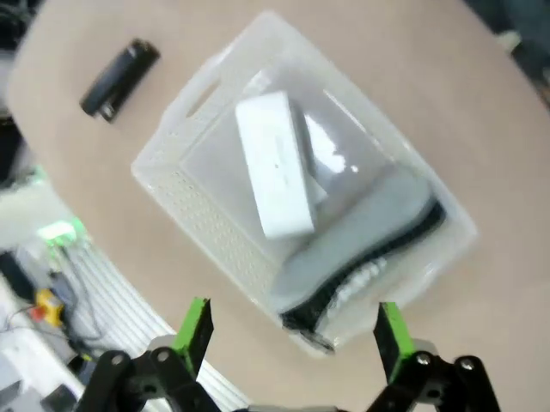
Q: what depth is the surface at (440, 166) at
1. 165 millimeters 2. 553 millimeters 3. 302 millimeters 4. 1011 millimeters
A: 3. 302 millimeters
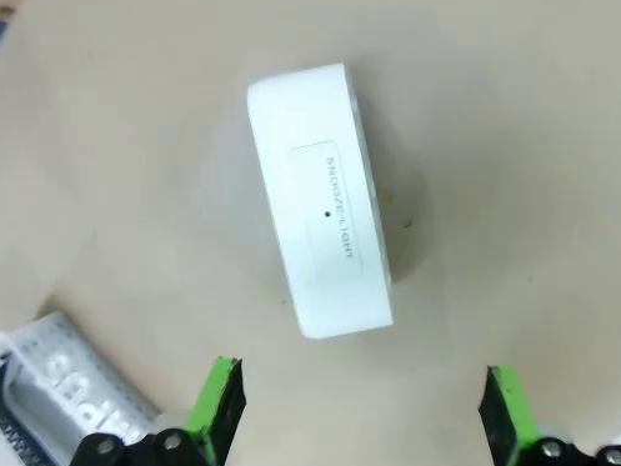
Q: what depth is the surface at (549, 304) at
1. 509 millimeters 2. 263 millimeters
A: 2. 263 millimeters
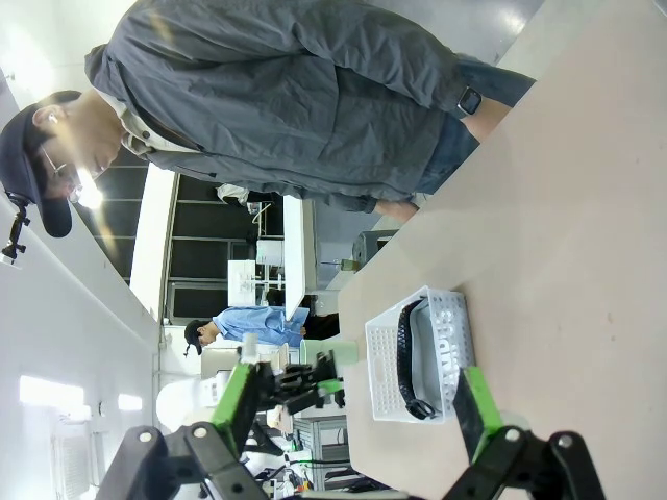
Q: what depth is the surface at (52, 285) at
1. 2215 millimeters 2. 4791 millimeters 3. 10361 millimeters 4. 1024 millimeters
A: 1. 2215 millimeters
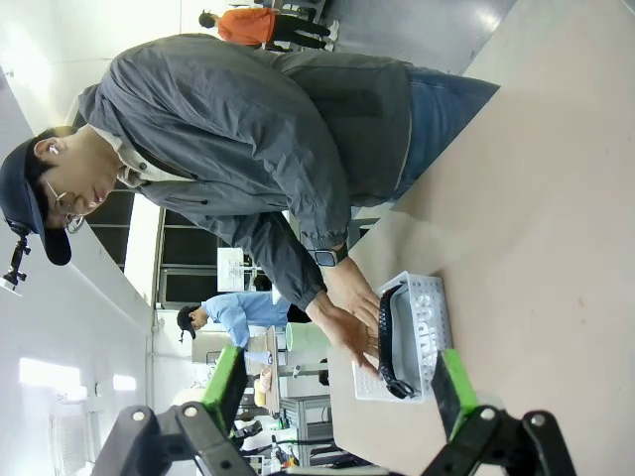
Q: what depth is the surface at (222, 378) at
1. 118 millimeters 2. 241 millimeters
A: 1. 118 millimeters
